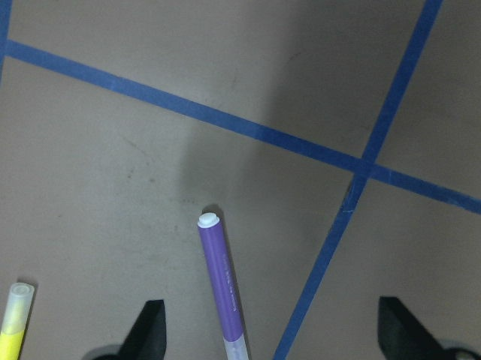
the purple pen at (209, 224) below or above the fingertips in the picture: above
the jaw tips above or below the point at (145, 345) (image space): above
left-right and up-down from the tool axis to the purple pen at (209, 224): left 3.5 centimeters and up 2.1 centimeters
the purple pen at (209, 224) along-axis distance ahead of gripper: 7.3 centimeters
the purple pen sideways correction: left 3.5 centimeters
